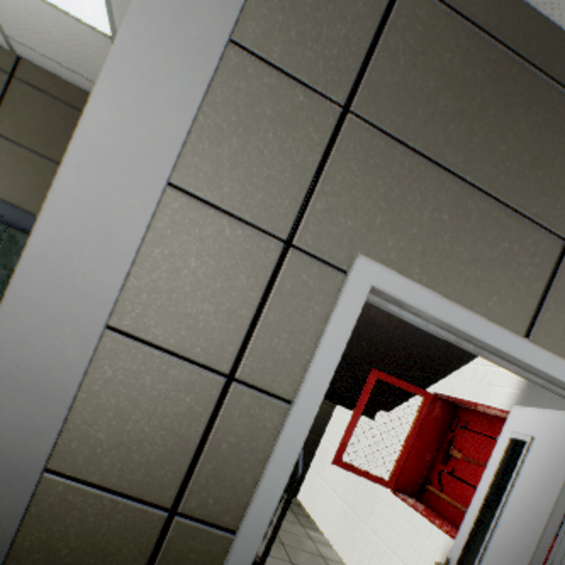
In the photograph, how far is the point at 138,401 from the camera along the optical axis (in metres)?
1.78

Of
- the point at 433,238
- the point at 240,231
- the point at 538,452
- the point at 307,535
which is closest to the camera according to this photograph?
the point at 240,231

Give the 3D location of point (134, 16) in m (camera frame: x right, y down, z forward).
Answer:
(-0.44, -0.77, 1.86)

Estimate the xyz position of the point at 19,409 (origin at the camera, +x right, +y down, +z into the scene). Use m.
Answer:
(-0.81, 0.40, 1.68)

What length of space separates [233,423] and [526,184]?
142 centimetres

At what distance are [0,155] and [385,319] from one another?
144 inches

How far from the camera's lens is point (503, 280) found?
207 cm

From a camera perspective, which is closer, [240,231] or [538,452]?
[240,231]

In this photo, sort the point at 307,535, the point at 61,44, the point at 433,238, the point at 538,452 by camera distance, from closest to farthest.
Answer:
the point at 433,238
the point at 538,452
the point at 61,44
the point at 307,535

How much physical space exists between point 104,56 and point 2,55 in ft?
4.42

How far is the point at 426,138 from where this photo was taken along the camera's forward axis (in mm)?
2052

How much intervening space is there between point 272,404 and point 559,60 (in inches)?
66.1

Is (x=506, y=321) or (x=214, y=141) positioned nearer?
(x=214, y=141)

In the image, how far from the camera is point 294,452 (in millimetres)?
1806

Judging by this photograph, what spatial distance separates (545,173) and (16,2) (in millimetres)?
3772

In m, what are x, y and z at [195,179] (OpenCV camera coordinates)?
(-0.27, -0.31, 1.88)

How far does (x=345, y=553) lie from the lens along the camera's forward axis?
5.70 meters

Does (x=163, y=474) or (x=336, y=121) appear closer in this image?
(x=163, y=474)

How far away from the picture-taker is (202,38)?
189 cm

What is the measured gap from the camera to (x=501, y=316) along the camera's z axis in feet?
6.76

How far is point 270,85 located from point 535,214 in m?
1.09

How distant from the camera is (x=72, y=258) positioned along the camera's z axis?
1754 mm

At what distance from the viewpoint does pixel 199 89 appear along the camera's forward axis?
6.15 feet
